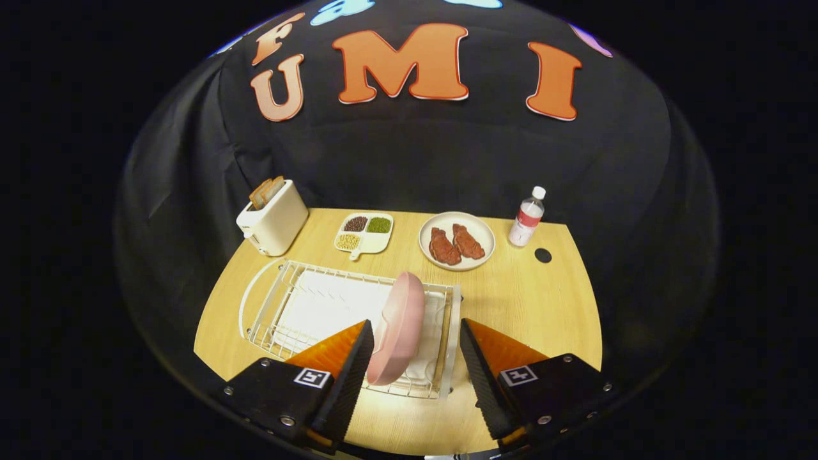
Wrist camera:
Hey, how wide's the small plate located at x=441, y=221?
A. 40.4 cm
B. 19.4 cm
B
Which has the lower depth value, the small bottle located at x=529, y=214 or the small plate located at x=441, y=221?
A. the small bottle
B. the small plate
A
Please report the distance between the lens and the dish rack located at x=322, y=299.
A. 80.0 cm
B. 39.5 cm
B
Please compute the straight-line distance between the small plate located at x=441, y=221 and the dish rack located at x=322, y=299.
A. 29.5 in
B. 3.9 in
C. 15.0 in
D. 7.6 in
C
